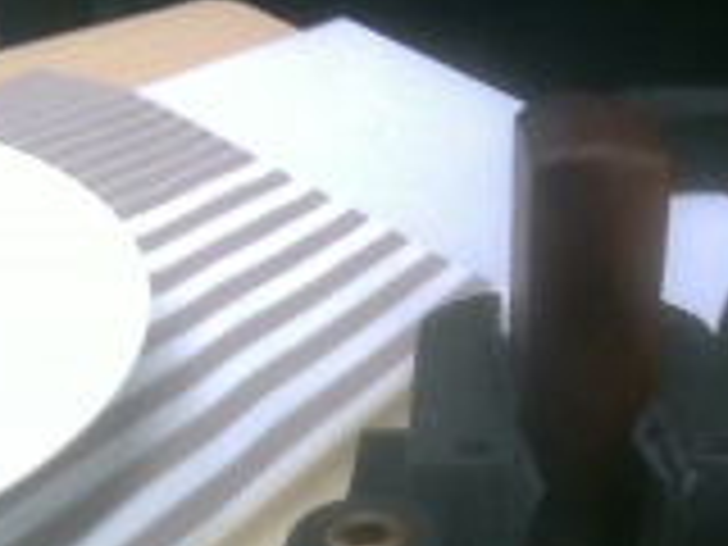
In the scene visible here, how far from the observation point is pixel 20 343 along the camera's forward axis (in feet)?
1.10

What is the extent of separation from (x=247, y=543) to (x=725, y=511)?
238 millimetres

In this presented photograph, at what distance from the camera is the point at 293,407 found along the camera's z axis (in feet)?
1.15

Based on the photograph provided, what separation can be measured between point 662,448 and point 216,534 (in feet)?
0.74

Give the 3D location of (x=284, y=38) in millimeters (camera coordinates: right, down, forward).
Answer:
(-48, -147, 639)

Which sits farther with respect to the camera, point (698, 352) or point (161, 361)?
point (161, 361)

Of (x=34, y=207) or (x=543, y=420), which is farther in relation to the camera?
(x=34, y=207)

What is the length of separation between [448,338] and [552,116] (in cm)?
2.6

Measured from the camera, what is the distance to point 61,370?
0.31 metres

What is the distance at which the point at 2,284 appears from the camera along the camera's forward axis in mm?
358

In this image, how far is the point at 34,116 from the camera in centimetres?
49.1

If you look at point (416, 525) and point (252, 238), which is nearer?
point (416, 525)

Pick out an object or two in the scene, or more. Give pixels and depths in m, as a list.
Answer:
- handle [589, 252]: 0.079 m

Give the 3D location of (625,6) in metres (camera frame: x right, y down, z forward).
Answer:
(0.239, -0.241, 0.888)

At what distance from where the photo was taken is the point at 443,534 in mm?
75

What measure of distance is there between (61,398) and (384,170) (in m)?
0.24

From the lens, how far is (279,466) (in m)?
0.33

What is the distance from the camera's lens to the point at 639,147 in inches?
3.06
